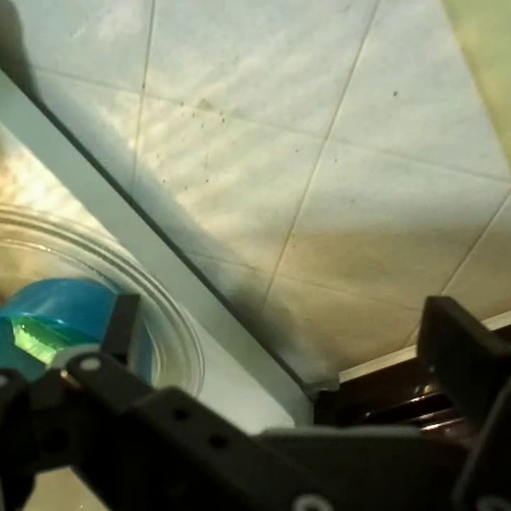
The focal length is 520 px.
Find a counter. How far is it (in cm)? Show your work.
Location: (382, 213)
Edge pixels: (138, 202), (471, 75)
Apparent span = √((471 − 138)² + (202 − 75)²) = 356 px
True span ≈ 20.3 cm
Distance from the camera = focal length × true span / apparent span = 520 × 20.3 / 356 = 29.7 cm
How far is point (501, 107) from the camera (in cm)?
26.3
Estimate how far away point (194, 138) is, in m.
0.313
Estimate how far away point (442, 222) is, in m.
0.312
